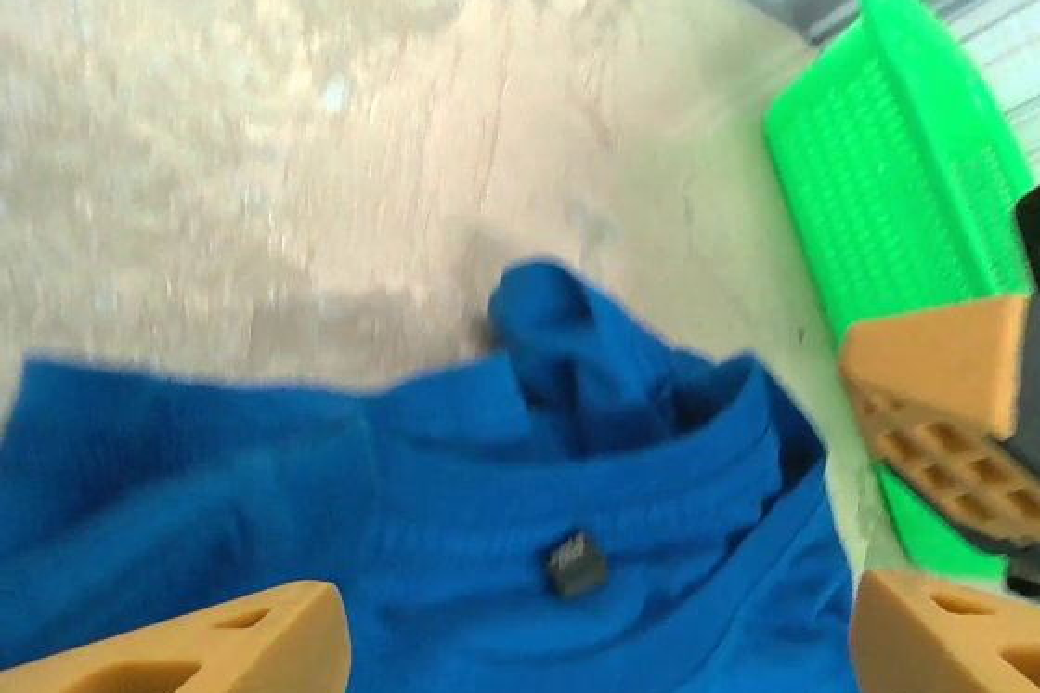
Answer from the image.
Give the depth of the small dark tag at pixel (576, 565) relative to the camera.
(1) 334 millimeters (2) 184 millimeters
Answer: 2
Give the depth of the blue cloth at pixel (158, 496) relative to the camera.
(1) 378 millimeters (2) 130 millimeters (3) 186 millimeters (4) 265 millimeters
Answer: 2
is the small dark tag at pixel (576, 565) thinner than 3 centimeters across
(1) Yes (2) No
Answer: 1
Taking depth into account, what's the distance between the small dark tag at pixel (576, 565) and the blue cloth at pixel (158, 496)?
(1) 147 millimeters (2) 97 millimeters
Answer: 2
